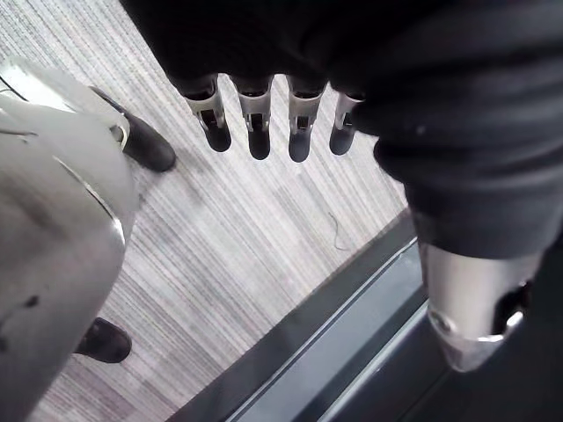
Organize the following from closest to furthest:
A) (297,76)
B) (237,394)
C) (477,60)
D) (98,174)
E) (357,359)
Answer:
1. (477,60)
2. (297,76)
3. (98,174)
4. (237,394)
5. (357,359)

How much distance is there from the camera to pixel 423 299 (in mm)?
630

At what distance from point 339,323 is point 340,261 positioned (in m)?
0.186

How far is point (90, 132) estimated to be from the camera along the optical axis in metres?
0.213

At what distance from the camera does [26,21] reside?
43.0cm

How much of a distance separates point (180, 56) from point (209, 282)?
56.2 cm

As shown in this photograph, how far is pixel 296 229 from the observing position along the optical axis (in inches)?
25.68

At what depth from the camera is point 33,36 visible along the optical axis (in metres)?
0.437

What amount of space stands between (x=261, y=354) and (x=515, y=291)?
23.62 inches

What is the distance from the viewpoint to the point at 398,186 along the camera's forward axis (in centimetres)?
74.6

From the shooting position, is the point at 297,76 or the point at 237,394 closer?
the point at 297,76

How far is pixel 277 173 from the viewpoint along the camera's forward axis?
62.1cm

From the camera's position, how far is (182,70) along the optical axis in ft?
0.309

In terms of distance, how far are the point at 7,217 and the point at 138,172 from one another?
1.539ft

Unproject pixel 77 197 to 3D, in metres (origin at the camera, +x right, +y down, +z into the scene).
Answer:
(-0.113, -0.011, 0.143)

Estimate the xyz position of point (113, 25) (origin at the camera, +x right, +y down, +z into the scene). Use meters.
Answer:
(-0.315, -0.343, 0.474)

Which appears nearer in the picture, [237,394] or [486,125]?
[486,125]

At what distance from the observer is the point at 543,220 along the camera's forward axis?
6.4cm

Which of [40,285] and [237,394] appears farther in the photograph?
[237,394]

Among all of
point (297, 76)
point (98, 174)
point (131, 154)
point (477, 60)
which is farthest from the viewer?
point (131, 154)

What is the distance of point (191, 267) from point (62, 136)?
438 mm

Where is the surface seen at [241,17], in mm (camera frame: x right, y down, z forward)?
(-12, -51, 68)

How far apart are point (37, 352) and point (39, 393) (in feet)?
0.092
